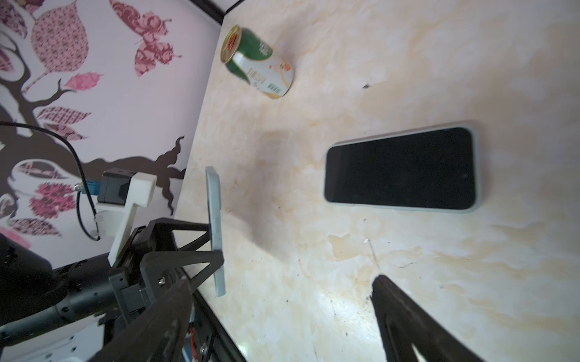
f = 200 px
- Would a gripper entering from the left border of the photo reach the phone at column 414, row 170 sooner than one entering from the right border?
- no
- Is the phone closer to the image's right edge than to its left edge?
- yes
